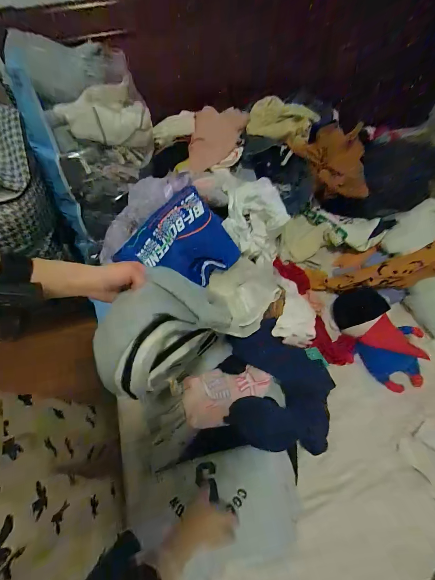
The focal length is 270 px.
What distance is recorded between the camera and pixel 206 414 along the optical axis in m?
0.665

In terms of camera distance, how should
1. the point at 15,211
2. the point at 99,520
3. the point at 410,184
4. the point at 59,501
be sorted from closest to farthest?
the point at 59,501
the point at 99,520
the point at 15,211
the point at 410,184

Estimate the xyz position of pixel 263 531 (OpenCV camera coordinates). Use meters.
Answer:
(0.110, 0.575, 0.633)

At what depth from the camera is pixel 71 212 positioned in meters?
0.842

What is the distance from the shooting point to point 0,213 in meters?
0.669

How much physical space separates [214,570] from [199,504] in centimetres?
17.0

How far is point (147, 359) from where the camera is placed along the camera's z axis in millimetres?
370

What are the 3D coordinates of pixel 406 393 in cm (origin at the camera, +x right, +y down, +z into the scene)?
(54.1, 29.7, 76.1)

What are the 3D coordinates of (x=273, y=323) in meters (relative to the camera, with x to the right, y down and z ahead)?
(0.155, 0.093, 0.739)

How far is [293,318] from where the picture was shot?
739mm

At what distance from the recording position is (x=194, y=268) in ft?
2.357

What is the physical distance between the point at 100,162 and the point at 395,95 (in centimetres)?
88.9

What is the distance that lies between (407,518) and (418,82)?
1.126 metres

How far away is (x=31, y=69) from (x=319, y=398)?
4.053ft

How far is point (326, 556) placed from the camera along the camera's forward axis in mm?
607

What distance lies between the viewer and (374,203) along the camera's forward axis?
3.233 ft

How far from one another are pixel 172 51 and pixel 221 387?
88.2 centimetres

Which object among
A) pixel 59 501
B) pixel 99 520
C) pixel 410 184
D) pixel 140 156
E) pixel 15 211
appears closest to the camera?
pixel 59 501

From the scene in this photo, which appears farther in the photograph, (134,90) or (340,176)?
(340,176)

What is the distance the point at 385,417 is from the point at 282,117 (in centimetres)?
99.5

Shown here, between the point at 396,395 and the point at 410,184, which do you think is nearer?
the point at 396,395

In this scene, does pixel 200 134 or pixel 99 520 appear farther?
pixel 200 134

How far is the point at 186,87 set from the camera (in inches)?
33.25
